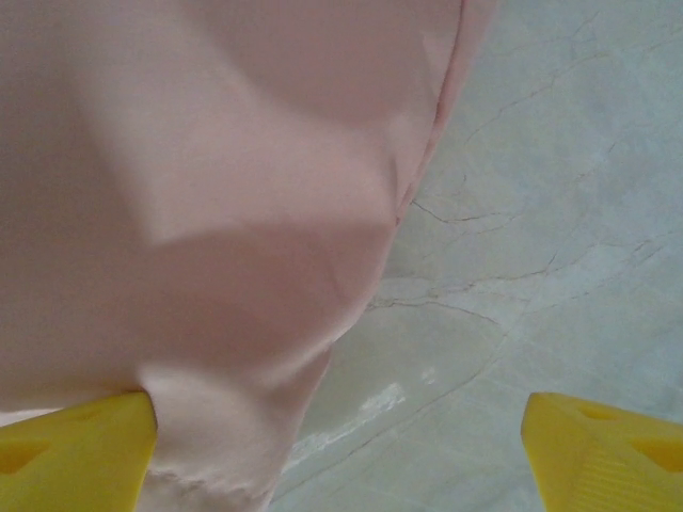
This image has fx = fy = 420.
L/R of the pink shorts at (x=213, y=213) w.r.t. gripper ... left
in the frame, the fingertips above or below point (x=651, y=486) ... above
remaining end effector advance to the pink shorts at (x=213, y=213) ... 0.048m
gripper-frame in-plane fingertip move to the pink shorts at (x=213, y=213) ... left: 0.036m and up: 0.030m
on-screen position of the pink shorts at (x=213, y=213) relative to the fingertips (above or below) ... above
